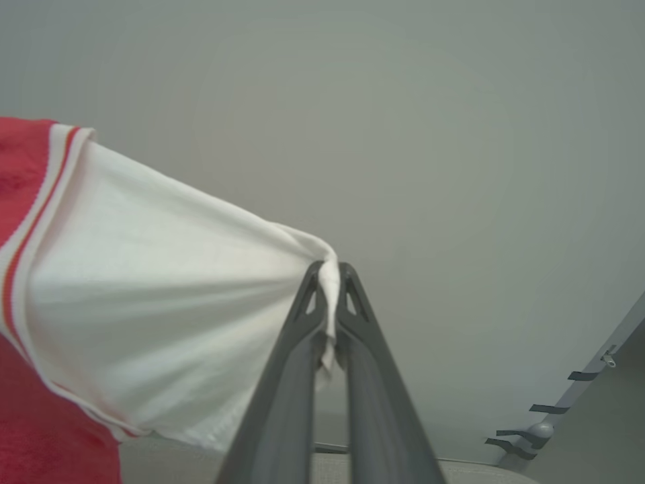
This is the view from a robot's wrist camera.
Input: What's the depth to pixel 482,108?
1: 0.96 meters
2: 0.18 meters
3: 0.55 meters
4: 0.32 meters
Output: 4: 0.32 meters
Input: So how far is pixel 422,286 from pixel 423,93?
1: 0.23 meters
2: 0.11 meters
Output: 1: 0.23 meters
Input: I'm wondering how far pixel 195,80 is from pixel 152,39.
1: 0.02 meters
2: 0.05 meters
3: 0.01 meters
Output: 2: 0.05 meters
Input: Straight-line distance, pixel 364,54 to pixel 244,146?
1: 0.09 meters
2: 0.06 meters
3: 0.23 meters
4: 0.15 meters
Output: 4: 0.15 meters
